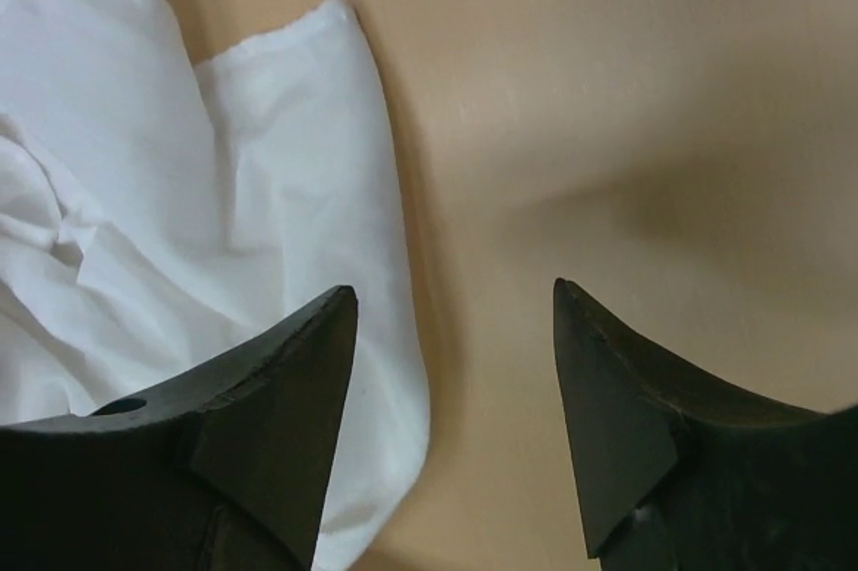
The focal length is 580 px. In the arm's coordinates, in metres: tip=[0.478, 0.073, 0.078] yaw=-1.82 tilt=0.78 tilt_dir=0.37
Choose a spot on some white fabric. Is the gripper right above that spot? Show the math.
White fabric: at (184, 202)
Going straight down, the gripper lands at: (532, 246)
Gap right in the picture ≈ -0.128 m
Gap up in the picture ≈ 0.009 m
Picture right, in the arm's axes = (cos(yaw), sin(yaw)) = (cos(-1.82), sin(-1.82)) = (-0.247, -0.969)
Picture up, in the arm's axes = (-sin(yaw), cos(yaw)) = (0.969, -0.247)
Move = gap right × picture right + gap up × picture up = -0.128 × (-0.247, -0.969) + 0.009 × (0.969, -0.247) = (0.040, 0.122) m
Goal = tip + move = (0.478, 0.073) + (0.040, 0.122) = (0.518, 0.195) m
Distance to move = √(0.040² + 0.122²) = 0.128 m
Lined up (within 0.02 m)? 0.128 ≥ 0.02, so no
